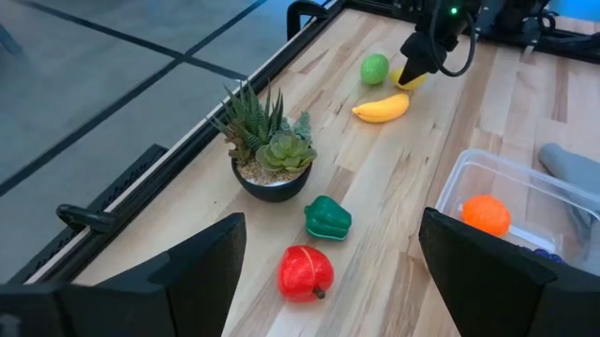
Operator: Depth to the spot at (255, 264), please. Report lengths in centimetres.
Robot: 35.4 centimetres
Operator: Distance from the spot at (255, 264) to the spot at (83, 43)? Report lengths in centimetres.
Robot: 281.3 centimetres
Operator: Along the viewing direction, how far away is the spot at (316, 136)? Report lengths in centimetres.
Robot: 48.3 centimetres
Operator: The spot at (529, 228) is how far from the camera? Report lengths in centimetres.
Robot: 37.7 centimetres
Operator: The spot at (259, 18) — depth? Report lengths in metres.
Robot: 2.564 metres
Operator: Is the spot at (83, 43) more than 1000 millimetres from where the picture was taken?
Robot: yes
